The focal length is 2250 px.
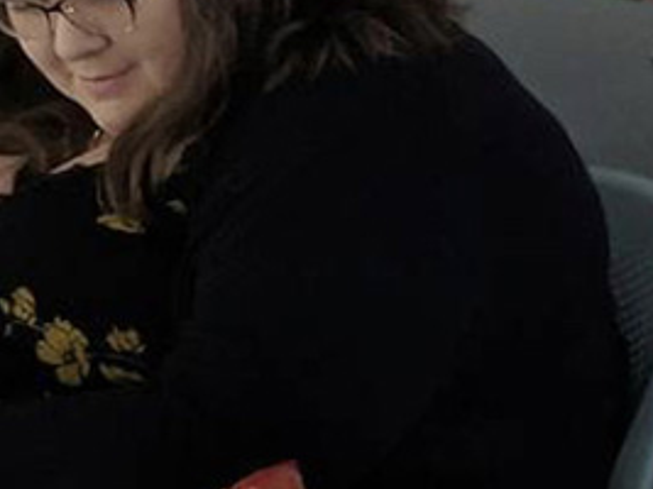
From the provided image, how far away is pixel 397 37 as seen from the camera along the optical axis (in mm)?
1632

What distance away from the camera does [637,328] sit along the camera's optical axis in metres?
1.81

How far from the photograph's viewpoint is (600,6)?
3.11m

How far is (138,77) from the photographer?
1632mm

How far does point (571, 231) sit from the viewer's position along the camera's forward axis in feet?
5.47

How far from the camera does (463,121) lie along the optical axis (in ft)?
5.30

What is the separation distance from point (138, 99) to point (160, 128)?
0.14ft

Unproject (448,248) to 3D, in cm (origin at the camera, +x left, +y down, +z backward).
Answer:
(-9, 0, -158)

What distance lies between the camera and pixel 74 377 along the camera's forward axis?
1720 mm

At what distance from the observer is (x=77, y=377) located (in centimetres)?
172

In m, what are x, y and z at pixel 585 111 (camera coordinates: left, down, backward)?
(-0.36, -0.19, -3.15)

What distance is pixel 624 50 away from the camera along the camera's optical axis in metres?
3.07

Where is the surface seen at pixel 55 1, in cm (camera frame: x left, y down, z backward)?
(19, -17, -159)
